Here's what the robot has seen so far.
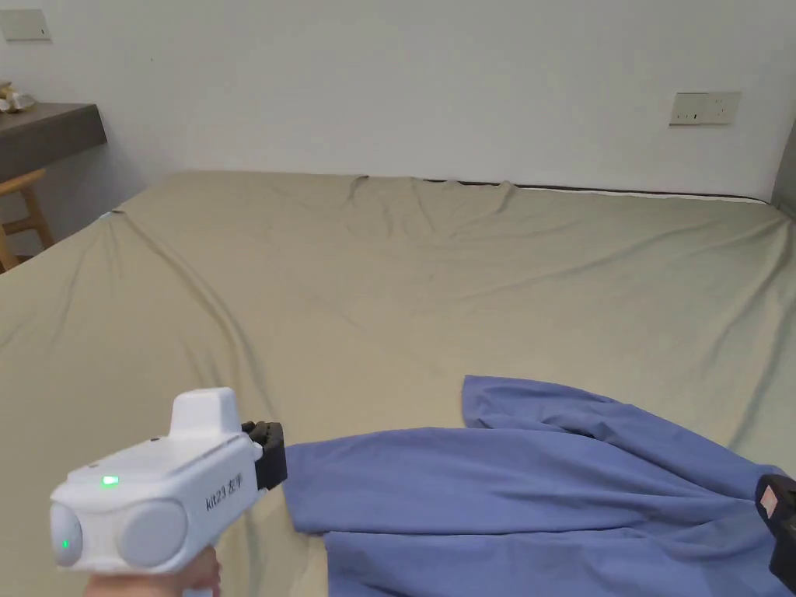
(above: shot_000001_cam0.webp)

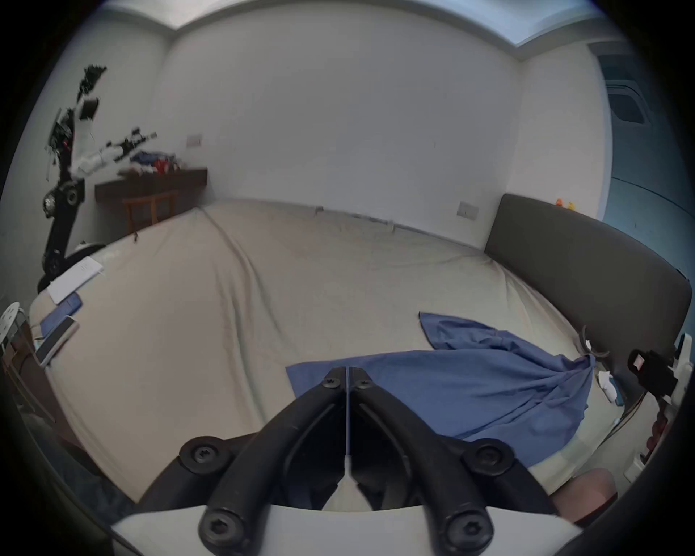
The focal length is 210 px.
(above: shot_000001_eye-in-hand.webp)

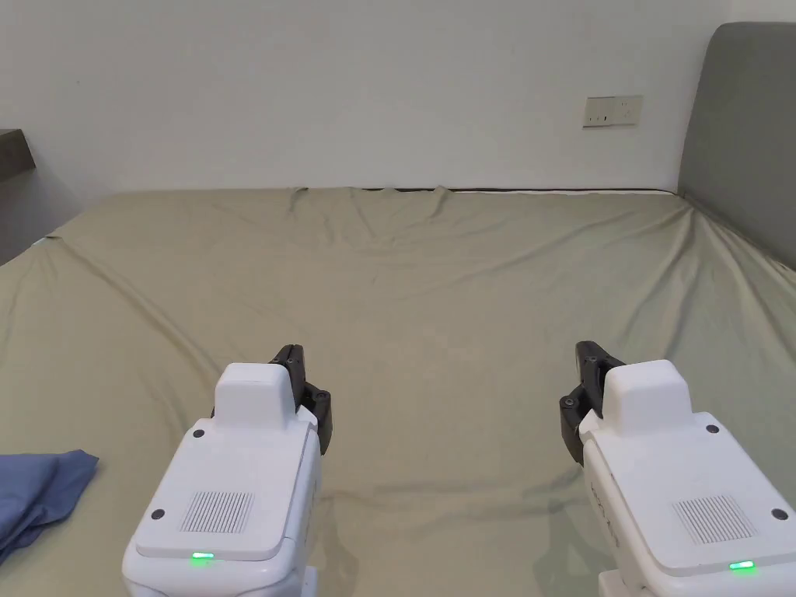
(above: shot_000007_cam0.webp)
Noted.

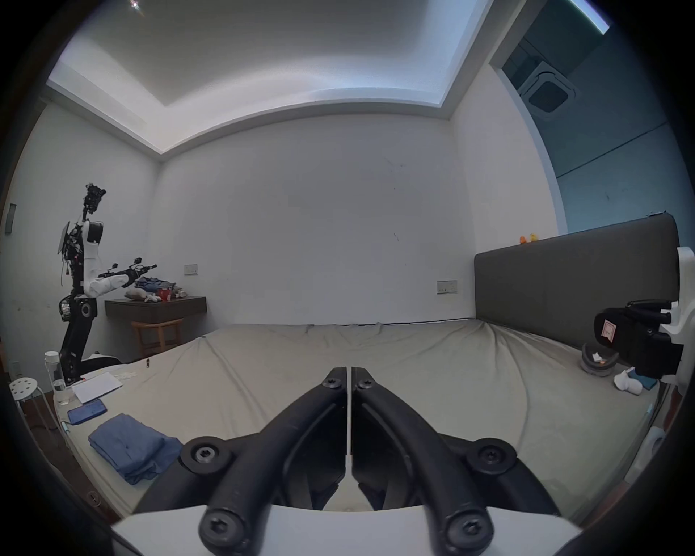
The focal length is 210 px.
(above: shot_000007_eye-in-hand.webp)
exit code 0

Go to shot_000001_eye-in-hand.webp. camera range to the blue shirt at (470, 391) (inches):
10
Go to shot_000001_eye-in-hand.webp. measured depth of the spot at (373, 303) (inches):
18
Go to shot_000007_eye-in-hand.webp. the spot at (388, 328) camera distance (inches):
51
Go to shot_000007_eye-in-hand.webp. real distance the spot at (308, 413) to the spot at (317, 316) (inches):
57
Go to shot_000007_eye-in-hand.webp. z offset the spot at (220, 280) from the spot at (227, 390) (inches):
39
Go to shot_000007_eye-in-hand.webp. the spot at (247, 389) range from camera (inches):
22
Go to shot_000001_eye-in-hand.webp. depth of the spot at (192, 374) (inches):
8
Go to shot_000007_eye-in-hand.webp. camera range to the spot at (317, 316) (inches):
58
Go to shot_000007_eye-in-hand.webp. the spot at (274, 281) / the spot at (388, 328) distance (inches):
35
